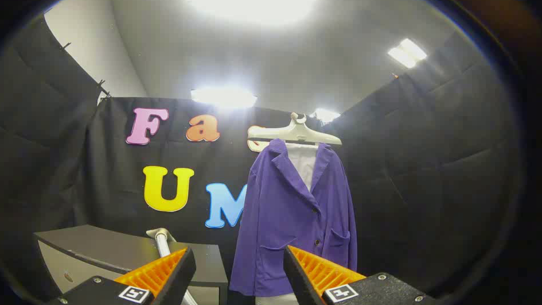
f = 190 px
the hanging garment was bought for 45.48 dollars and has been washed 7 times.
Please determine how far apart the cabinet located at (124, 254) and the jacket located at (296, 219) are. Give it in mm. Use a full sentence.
The jacket located at (296, 219) lies at a distance from the cabinet located at (124, 254) of about 530 millimetres.
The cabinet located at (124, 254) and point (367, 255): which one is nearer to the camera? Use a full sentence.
Of the two, the cabinet located at (124, 254) and point (367, 255), the one nearest the camera is the cabinet located at (124, 254).
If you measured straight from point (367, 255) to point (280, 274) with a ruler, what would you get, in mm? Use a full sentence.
The distance from point (367, 255) to point (280, 274) is 656 millimetres.
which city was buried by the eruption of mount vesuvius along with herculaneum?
pompeii
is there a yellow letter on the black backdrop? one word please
yes
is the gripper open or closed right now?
the gripper is open, with its two fingers spread apart.
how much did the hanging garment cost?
the hanging garment cost 45.48 dollars.
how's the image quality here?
a bit soft, with blown-out ceiling lights
